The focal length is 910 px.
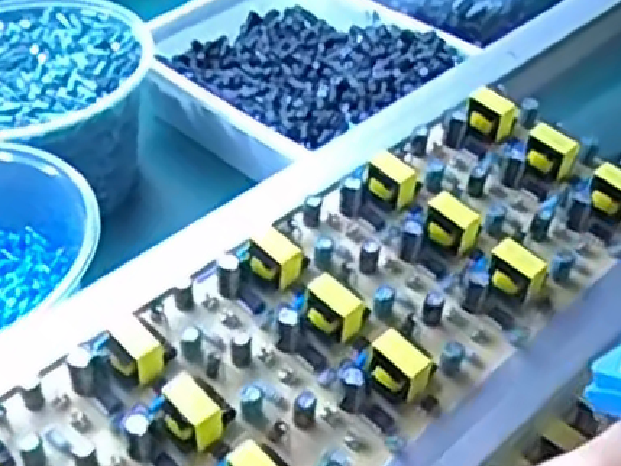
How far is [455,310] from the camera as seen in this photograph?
36.1 cm

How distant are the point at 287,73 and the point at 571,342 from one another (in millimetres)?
286

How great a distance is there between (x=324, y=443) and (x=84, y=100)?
0.233m

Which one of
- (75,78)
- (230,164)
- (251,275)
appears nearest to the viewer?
(251,275)

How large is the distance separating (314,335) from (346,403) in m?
0.031

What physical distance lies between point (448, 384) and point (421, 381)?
0.017m

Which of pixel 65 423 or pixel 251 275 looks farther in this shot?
pixel 251 275

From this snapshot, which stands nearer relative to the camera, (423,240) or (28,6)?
(423,240)

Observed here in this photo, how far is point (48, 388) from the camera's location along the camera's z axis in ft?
1.073

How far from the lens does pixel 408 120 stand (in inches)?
17.11

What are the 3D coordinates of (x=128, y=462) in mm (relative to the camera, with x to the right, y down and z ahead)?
(-62, 78, 312)

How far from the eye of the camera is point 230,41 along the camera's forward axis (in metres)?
0.605

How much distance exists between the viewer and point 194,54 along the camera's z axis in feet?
1.948

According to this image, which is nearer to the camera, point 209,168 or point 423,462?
point 423,462

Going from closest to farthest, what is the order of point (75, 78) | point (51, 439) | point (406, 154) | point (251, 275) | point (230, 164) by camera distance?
point (51, 439)
point (251, 275)
point (406, 154)
point (75, 78)
point (230, 164)

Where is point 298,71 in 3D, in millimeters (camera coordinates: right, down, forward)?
(-7, -102, 571)

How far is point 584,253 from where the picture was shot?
1.273ft

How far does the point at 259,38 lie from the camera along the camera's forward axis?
1.985ft

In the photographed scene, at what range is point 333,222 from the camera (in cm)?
39.3

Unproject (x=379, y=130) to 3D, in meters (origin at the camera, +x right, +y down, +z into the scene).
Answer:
(0.033, -0.049, 0.433)

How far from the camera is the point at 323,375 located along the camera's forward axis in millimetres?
339

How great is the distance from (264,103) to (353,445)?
26.3 cm

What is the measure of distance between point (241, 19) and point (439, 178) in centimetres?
26.5
